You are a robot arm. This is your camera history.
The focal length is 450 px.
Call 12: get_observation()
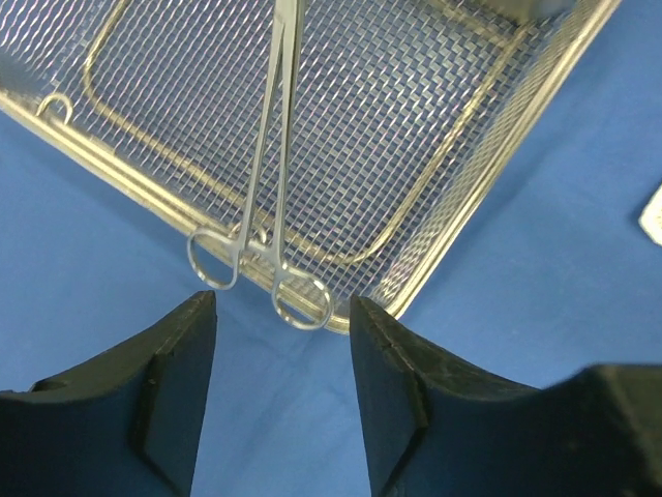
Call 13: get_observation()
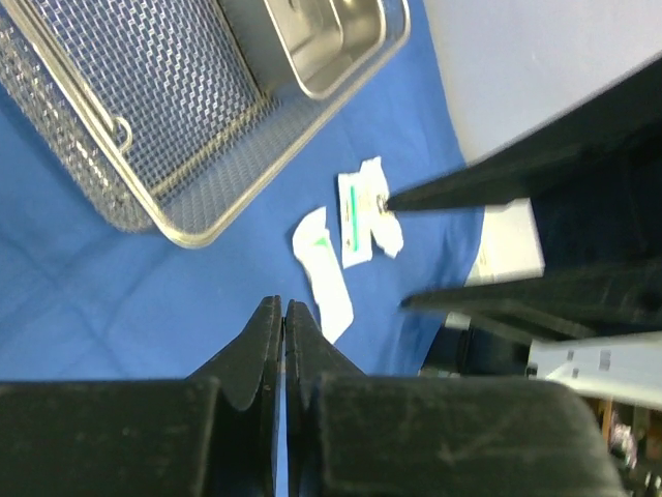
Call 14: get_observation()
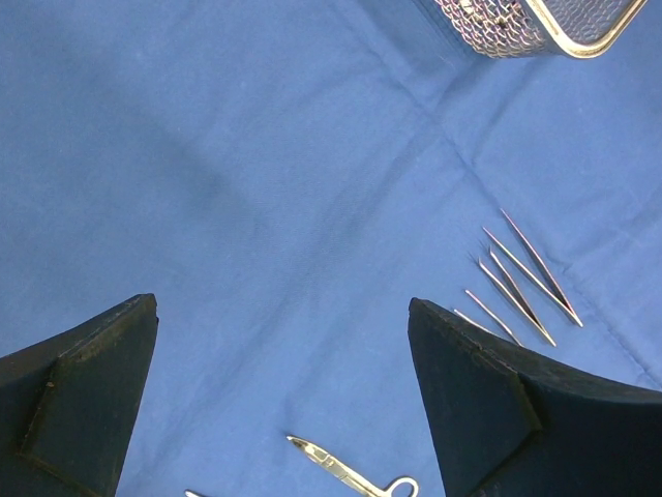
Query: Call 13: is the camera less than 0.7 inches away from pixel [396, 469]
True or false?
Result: false
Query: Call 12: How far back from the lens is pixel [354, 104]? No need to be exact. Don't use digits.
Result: ten inches
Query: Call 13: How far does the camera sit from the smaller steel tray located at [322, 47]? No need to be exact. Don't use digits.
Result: seventeen inches
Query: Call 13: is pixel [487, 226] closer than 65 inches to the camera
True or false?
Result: true
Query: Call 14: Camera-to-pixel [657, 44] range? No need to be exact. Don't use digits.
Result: thirteen inches
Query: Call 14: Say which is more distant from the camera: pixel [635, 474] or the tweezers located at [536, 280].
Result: the tweezers located at [536, 280]
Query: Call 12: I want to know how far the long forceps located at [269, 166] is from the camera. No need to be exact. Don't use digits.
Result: ten inches
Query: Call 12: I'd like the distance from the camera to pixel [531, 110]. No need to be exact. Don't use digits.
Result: eight inches
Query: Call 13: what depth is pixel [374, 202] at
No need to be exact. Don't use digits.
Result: twenty inches
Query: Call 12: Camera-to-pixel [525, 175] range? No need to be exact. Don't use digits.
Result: ten inches
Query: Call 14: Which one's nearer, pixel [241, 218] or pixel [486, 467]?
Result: pixel [486, 467]
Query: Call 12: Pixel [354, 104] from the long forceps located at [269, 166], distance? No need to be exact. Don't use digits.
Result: two inches
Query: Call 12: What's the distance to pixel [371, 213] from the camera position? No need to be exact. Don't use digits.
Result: ten inches
